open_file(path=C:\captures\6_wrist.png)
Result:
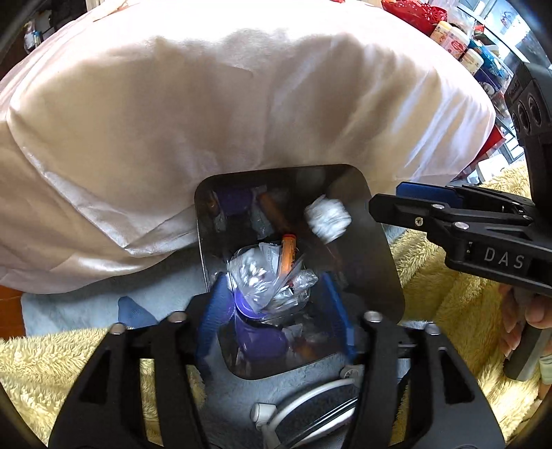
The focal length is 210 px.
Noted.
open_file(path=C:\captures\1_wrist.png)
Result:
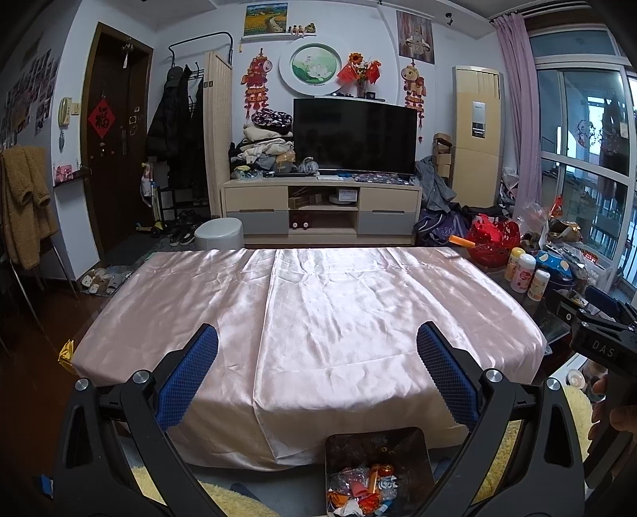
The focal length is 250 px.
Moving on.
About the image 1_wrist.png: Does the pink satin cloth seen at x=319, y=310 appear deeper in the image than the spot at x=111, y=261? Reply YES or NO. NO
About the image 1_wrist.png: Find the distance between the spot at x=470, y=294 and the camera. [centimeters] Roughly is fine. Maybe 53 cm.
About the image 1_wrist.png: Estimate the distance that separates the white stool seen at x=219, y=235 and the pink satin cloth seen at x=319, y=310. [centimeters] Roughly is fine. About 105 cm, straight-line.
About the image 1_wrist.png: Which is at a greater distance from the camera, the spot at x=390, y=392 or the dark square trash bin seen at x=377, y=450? That would be the dark square trash bin seen at x=377, y=450.
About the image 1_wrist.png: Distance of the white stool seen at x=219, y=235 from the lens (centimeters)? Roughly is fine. The depth is 134 cm.
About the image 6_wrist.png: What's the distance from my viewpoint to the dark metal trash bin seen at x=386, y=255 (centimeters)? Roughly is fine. The camera is 22 cm from the dark metal trash bin seen at x=386, y=255.
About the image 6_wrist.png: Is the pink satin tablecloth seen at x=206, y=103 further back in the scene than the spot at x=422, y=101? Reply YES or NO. NO
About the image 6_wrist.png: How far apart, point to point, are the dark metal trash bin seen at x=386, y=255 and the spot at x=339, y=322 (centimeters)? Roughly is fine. Around 17 cm, point to point.
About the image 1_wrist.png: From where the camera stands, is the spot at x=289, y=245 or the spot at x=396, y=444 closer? The spot at x=396, y=444 is closer to the camera.
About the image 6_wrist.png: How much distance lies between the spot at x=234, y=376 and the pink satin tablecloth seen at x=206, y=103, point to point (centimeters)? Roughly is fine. Somewhere around 42 cm.
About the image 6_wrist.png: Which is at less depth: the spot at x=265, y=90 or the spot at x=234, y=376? The spot at x=265, y=90 is closer.
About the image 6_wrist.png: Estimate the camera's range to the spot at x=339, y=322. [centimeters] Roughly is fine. Depth: 8 cm.
